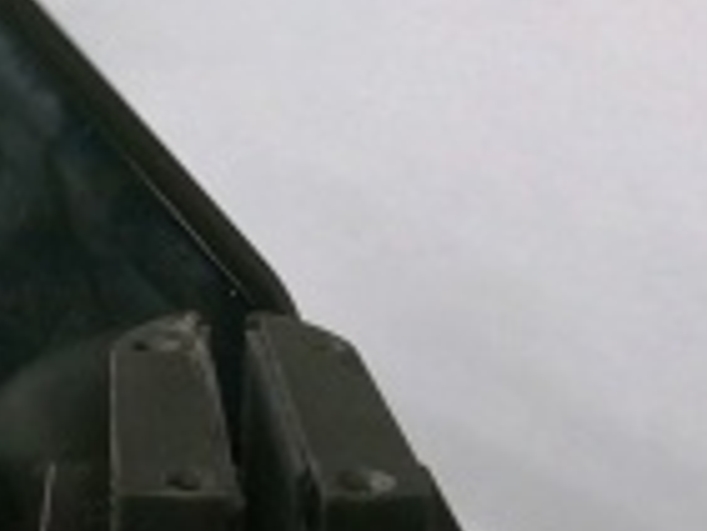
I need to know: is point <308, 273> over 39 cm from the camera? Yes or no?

no

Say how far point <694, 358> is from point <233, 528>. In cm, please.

17.2

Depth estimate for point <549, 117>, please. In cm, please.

29.0

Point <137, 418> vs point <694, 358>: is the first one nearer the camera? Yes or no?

yes

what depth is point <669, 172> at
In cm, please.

27.0

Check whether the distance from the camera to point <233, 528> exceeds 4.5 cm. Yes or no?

yes

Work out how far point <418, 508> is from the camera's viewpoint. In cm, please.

7.8

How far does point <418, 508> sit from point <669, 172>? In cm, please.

20.7

